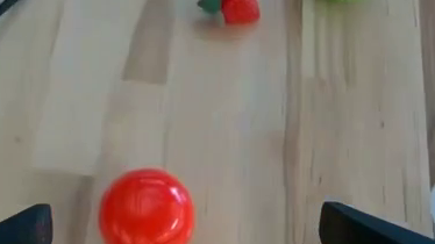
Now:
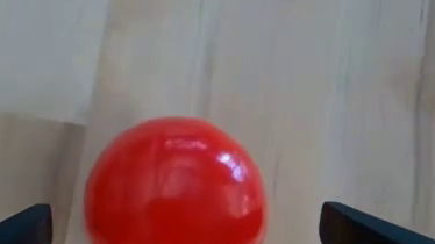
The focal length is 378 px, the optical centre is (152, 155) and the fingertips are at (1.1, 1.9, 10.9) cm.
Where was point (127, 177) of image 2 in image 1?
[120, 201]
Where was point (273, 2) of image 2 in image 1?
[201, 103]
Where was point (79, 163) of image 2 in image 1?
[91, 197]
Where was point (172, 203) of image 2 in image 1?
[144, 214]
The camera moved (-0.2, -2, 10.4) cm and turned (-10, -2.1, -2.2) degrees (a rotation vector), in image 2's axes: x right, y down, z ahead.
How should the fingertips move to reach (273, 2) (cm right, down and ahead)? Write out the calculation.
Same point in image 1: (201, 103)
Lens distortion: small
Without the rotation = (201, 103) rotated by (10, 2.1, 2.2) degrees = (221, 35)
Shift in x = 221 - 273 = -52 px
Pixels from centre = 221 - 152 = 69 px
Depth = (focal length × move right - pixels from centre × move ahead) / shift = (378 × (-0.2) - 69 × 10.4) / (-52) = (-75.6 - 717.6) / (-52) = -793.2 / (-52) = 15.3 cm
Right of the camera = (x - centre x) × depth / focal length = (273 - 152) × 15.3 / 378 = 4.9 cm
Down from the camera = (y - centre y) × depth / focal length = (2 - 155) × 15.3 / 378 = -6.2 cm
From the fingertips = (right, down, depth) - fingertips = (4.9, -6.2, 15.3) - (1.1, 1.9, 10.9) = (3.8, -8.1, 4.4) cm
If I closed now, would that point be between the fingertips? no
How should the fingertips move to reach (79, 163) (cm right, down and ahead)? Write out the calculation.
Same point in image 1: (91, 197)
Lens distortion: small
Without the rotation = (91, 197) rotated by (10, 2.1, 2.2) degrees = (105, 129)
Shift in y = 129 - 163 = -34 px
Pixels from centre = 129 - 155 = -26 px
Depth = (focal length × move down - pixels from centre × move ahead) / shift = (378 × (-2) - (-26) × 10.4) / (-34) = (-756 - (-270.4)) / (-34) = -485.6 / (-34) = 14.3 cm
Right of the camera = (x - centre x) × depth / focal length = (79 - 152) × 14.3 / 378 = -2.8 cm
Down from the camera = (y - centre y) × depth / focal length = (163 - 155) × 14.3 / 378 = 0.3 cm
From the fingertips = (right, down, depth) - fingertips = (-2.8, 0.3, 14.3) - (1.1, 1.9, 10.9) = (-3.9, -1.6, 3.4) cm
If I closed now, would that point be between the fingertips? no
